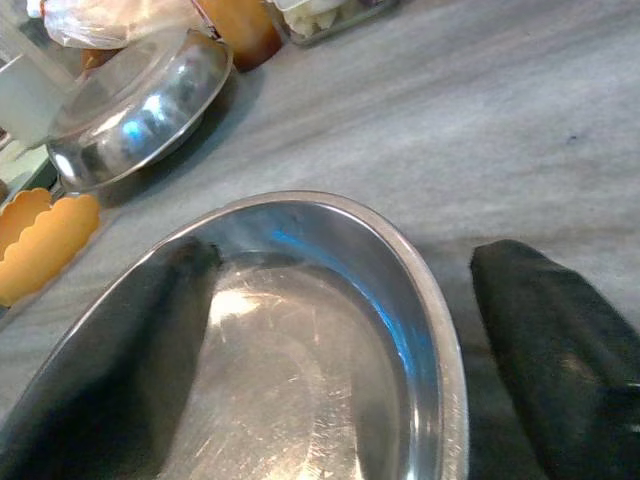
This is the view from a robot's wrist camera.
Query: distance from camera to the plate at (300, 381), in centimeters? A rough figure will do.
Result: Approx. 13 centimeters.
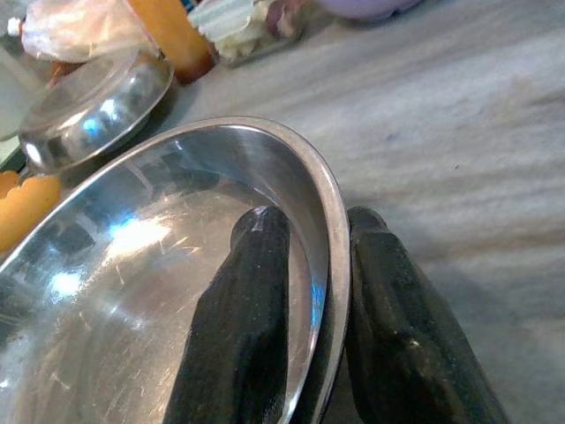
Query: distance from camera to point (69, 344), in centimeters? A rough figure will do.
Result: Approx. 16 centimeters.
